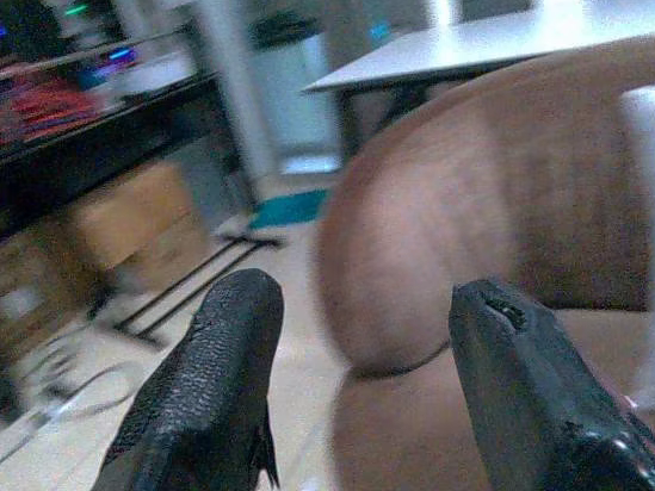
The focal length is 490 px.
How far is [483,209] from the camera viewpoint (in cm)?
73.5

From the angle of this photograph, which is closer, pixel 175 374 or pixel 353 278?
pixel 175 374

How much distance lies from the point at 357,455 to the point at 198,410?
616mm

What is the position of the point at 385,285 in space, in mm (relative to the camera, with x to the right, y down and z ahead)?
(82, 55, 669)

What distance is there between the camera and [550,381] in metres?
0.064

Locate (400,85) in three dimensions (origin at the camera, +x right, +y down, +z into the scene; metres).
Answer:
(0.147, -0.320, 0.979)

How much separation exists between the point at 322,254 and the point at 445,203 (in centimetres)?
20.0

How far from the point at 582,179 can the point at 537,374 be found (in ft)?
2.414

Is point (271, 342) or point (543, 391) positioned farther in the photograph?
point (271, 342)

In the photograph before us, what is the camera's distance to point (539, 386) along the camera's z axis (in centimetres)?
6.4

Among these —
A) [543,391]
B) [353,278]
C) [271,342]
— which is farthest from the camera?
[353,278]

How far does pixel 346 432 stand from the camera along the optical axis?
2.170ft

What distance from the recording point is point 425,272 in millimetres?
703

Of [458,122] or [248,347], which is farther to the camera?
[458,122]

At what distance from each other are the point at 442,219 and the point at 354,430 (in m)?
0.325

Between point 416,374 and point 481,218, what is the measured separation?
0.833ft

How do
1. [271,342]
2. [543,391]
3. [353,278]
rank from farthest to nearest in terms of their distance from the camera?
[353,278]
[271,342]
[543,391]

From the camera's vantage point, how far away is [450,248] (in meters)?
0.723

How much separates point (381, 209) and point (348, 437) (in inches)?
12.51

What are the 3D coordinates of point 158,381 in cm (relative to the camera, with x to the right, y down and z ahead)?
(-2.3, 1.9, 6.5)

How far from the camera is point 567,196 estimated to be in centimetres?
71.5

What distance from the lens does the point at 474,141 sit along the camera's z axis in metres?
0.745

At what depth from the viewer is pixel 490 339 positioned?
78 mm
